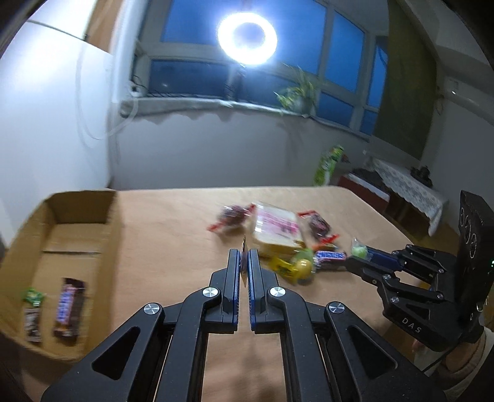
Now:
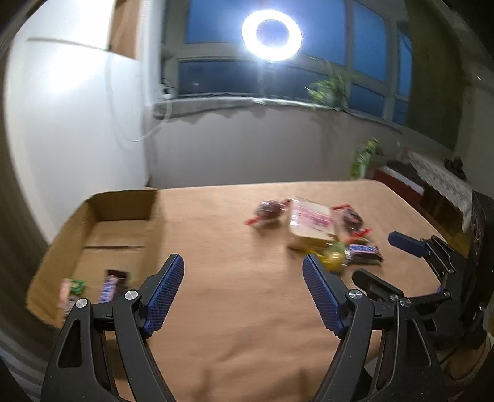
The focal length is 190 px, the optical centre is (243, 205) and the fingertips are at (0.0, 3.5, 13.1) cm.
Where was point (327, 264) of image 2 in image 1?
[294, 272]
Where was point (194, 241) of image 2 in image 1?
[153, 247]
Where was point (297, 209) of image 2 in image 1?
[261, 214]
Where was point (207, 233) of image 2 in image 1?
[167, 240]
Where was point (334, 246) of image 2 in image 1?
[301, 253]
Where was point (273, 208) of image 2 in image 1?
[236, 213]
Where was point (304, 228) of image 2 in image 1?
[269, 235]
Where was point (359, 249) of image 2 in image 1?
[327, 256]
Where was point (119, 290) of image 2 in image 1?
[77, 301]
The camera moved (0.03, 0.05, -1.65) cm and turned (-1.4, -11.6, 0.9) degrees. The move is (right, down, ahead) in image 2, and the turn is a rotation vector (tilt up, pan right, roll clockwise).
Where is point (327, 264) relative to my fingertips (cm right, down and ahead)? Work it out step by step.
In image 1: (294, 272)
Lens distortion: too large to triangulate
Estimated depth ≈ 23.6 cm
Right of the camera ≈ 11.6 cm
Down from the camera ≈ 8.1 cm
From the fingertips = (right, down, depth) − fingertips = (11.6, 8.1, 23.6) − (0.0, 3.5, 13.1) = (11.6, 4.6, 10.5) cm
Between the fingers? no
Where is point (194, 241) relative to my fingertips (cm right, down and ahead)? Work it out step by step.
In image 1: (153, 247)
Lens distortion: too large to triangulate
Estimated depth ≈ 29.3 cm
Right of the camera ≈ -7.7 cm
Down from the camera ≈ 5.7 cm
From the fingertips = (right, down, depth) − fingertips = (-7.7, 5.7, 29.3) − (0.0, 3.5, 13.1) = (-7.7, 2.2, 16.2) cm
Between the fingers? no
